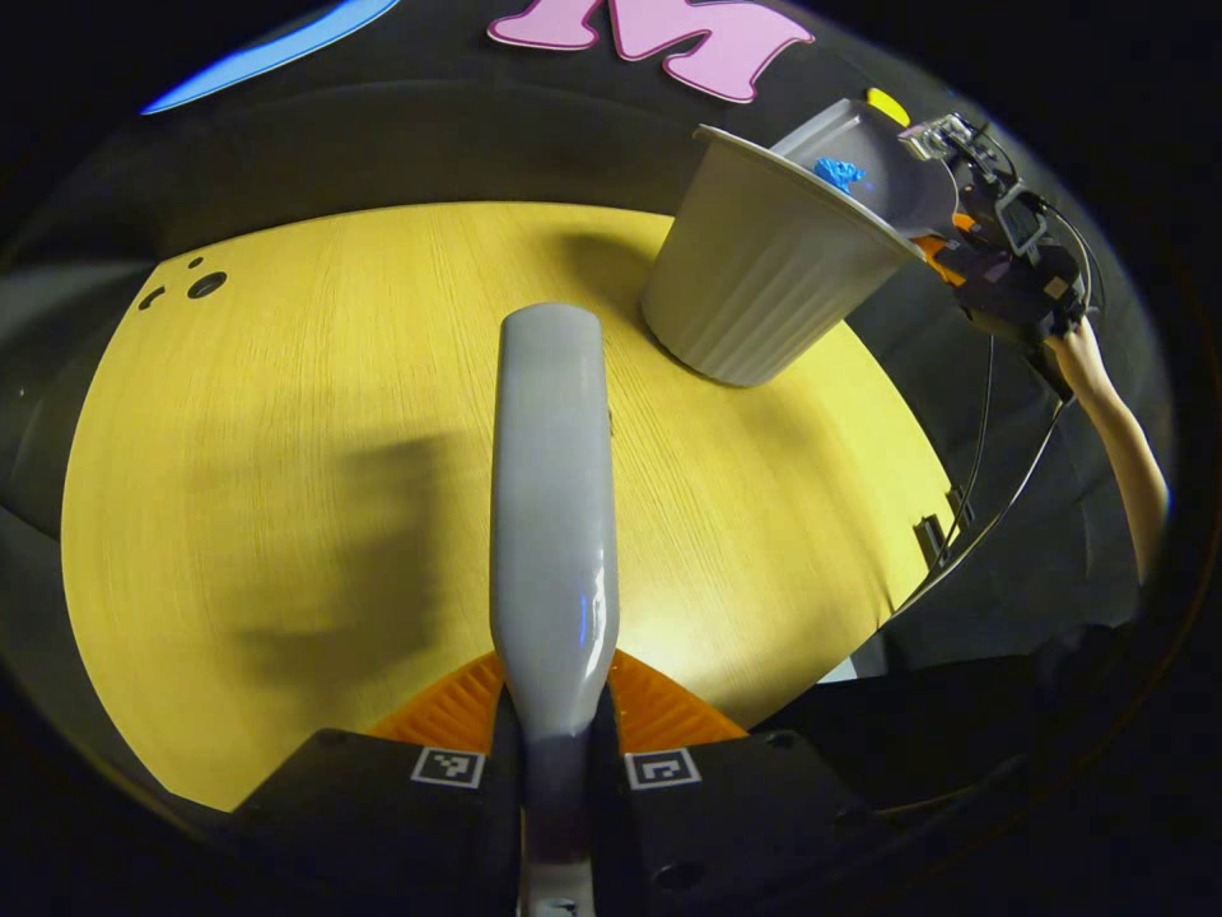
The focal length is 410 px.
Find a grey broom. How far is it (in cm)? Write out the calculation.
Location: (553, 510)
Edge pixels: (491, 610), (618, 610)
Span in the image = 618 - 491 = 127 px
True span ~ 3.5 cm
Depth = focal length * true span / span in the image = 410 * 3.5 / 127 = 11.3 cm
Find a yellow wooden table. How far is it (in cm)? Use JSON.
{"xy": [280, 420], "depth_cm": 26.2}
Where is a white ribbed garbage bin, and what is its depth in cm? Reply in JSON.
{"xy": [758, 274], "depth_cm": 25.7}
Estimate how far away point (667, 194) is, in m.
0.501
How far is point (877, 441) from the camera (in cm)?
43.5
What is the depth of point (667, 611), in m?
0.269
